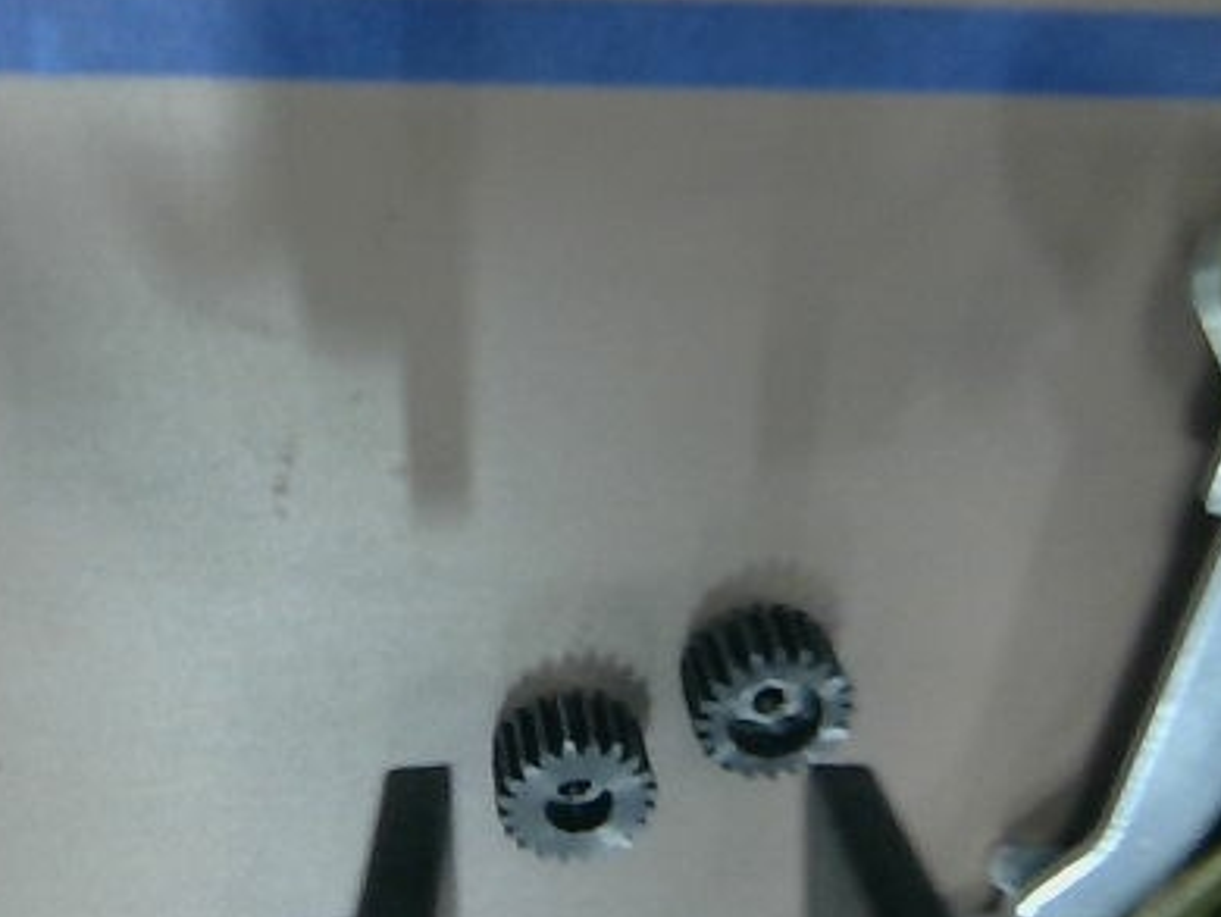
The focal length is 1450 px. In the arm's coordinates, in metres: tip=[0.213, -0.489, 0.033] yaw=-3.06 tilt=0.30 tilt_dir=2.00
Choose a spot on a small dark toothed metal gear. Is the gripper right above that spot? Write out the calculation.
Small dark toothed metal gear: pixel (768, 686)
Spot straight below the gripper: (577, 648)
Offset right in the picture ~ 0.026 m
Offset up in the picture ~ -0.005 m
Picture right, in the arm's axes = (cos(yaw), sin(yaw)) = (cos(-3.06), sin(-3.06)) = (-0.997, -0.082)
Picture up, in the arm's axes = (-sin(yaw), cos(yaw)) = (0.082, -0.997)
Move = offset right * picture right + offset up * picture up = 0.026 * (-0.997, -0.082) + (-0.005) * (0.082, -0.997) = (-0.026, 0.003) m
New position = tip + move = (0.213, -0.489) + (-0.026, 0.003) = (0.187, -0.486) m
Distance to move = sqrt((-0.026)**2 + 0.003**2) = 0.026 m
Lined up (within 0.02 m)? 0.026 >= 0.02, so no
